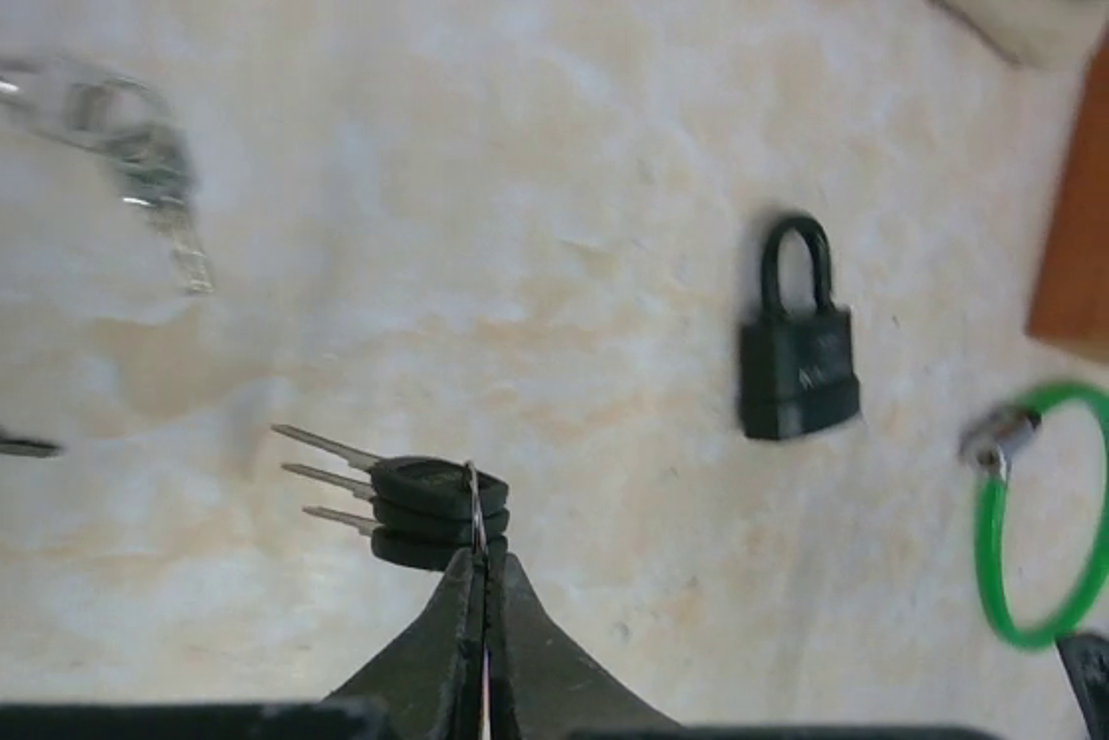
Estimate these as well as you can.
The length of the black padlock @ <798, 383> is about 8.8 cm.
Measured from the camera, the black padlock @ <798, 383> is 30.7 cm away.
